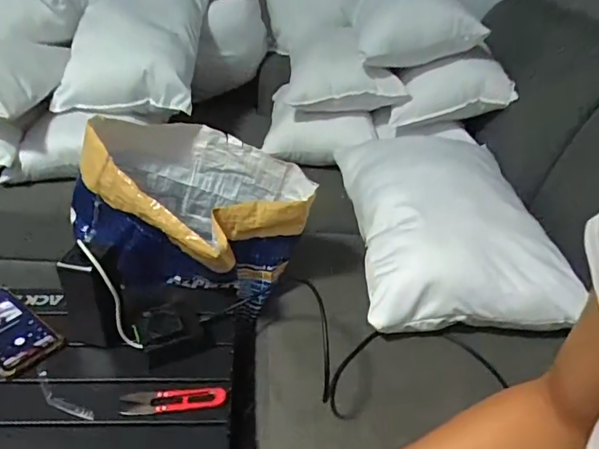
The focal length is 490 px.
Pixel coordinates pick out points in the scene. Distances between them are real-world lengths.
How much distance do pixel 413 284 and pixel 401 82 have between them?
52.7 cm

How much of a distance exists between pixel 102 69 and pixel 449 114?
0.793m

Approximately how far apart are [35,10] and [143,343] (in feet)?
2.891

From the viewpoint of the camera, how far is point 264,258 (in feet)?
2.413

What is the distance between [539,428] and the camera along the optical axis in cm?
37.7

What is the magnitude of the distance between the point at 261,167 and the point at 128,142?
0.203 meters

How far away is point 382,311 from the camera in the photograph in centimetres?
69.9

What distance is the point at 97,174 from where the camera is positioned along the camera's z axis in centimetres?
63.0

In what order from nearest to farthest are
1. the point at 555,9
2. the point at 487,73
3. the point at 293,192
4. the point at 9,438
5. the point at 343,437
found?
1. the point at 9,438
2. the point at 343,437
3. the point at 293,192
4. the point at 487,73
5. the point at 555,9

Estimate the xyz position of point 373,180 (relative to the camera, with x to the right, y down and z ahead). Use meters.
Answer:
(0.128, -0.077, 0.874)

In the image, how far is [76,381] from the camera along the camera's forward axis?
1.877 ft

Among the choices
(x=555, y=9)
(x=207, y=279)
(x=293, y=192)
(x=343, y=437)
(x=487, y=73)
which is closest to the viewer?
(x=343, y=437)

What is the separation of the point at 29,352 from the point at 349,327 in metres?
0.439

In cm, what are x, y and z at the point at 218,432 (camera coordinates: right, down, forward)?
(-8.9, 22.8, 53.3)

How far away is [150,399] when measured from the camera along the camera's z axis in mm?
554

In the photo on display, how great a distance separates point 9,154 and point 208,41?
55.9 centimetres

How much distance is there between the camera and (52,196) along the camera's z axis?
1048 millimetres

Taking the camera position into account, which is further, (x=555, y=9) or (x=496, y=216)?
(x=555, y=9)

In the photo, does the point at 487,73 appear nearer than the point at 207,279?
No

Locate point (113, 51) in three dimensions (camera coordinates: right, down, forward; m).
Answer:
(-0.406, -0.377, 1.044)

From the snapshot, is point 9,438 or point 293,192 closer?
point 9,438

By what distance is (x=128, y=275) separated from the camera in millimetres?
724

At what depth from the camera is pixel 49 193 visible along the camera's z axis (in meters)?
1.043
